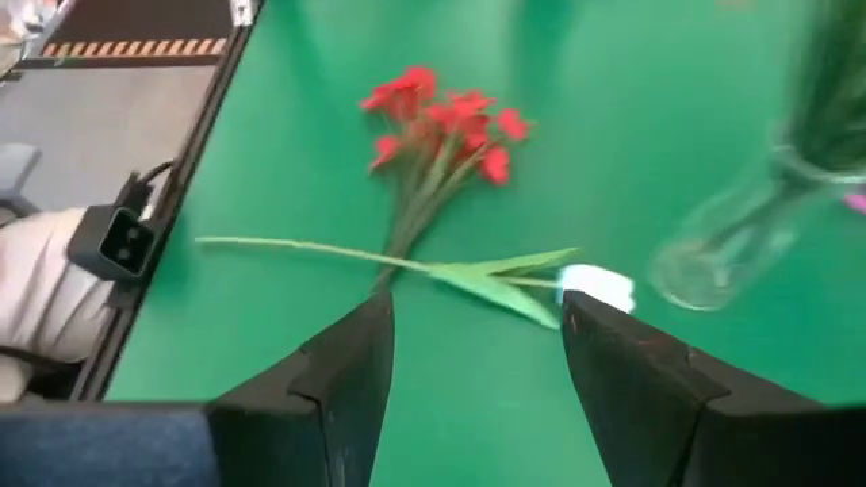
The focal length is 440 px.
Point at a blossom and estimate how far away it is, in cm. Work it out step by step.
Position in the image: (512, 126)
Opposite edges: (500, 111), (525, 136)
Apparent span = sqrt((525 - 500)^2 + (136 - 111)^2) = 35 px
True span ≈ 2.9 cm
Distance = focal length * true span / apparent span = 440 * 2.9 / 35 = 36.5 cm
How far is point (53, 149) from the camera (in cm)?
139.6
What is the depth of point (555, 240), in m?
0.343
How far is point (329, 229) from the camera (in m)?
0.362
